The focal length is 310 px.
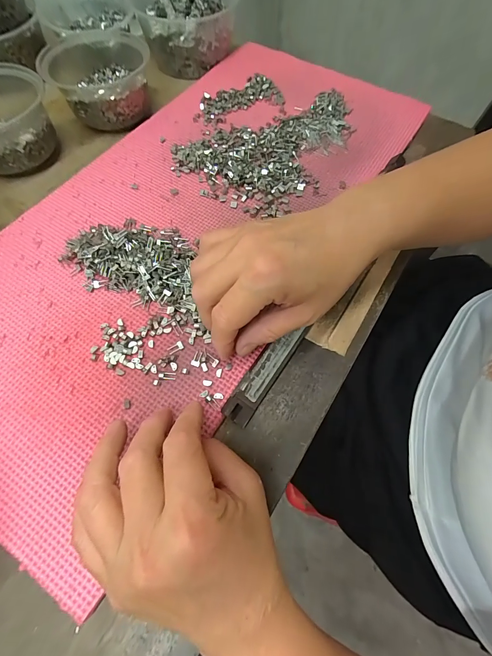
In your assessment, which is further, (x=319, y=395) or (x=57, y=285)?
(x=57, y=285)

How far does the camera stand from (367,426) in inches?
13.87

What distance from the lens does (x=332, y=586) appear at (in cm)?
75.9

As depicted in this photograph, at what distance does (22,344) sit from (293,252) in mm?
218

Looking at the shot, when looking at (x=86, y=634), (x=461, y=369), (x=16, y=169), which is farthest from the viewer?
(x=16, y=169)

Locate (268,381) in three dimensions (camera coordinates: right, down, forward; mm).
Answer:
(18, 40, 235)

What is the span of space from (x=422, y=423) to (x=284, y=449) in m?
0.164

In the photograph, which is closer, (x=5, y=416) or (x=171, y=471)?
(x=171, y=471)

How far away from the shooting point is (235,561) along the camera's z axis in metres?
0.150

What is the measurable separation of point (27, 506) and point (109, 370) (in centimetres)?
9.3

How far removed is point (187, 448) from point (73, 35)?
49.2 centimetres

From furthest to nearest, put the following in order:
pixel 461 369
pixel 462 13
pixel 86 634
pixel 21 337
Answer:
pixel 462 13, pixel 461 369, pixel 21 337, pixel 86 634

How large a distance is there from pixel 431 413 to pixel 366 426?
7.5cm

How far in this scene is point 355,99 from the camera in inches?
14.48

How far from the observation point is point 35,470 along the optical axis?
0.212 m

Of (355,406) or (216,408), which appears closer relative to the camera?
(216,408)

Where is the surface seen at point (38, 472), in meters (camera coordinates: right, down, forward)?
(-0.133, 0.093, 0.212)

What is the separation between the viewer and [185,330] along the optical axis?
0.822 ft

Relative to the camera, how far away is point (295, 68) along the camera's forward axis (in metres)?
0.414

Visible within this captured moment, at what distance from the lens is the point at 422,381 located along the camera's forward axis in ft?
1.067

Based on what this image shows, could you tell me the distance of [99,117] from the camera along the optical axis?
1.141 ft

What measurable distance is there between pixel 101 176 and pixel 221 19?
0.822 feet

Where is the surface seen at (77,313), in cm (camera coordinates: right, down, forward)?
(-13.6, -1.3, 26.0)
